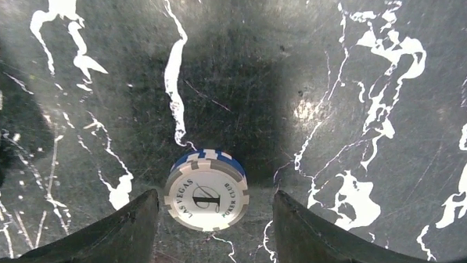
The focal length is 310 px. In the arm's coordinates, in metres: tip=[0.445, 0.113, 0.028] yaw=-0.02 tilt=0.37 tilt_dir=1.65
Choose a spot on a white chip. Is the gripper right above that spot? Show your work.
White chip: at (205, 196)
Going straight down, the gripper lands at: (214, 198)
Offset right in the image: about -0.004 m
Offset up in the image: about 0.005 m
Image right, in the arm's axes = (cos(yaw), sin(yaw)) = (cos(-0.02), sin(-0.02)) = (1.000, -0.020)
Image up, in the arm's axes = (-sin(yaw), cos(yaw)) = (0.020, 1.000)
Move = offset right * image right + offset up * image up = -0.004 * (1.000, -0.020) + 0.005 * (0.020, 1.000) = (-0.004, 0.005) m
Goal = tip + move = (0.445, 0.113) + (-0.004, 0.005) = (0.441, 0.118) m
Distance to move = sqrt((-0.004)^2 + 0.005^2) = 0.006 m
Lined up (within 0.02 m)? 0.006 < 0.02, so yes
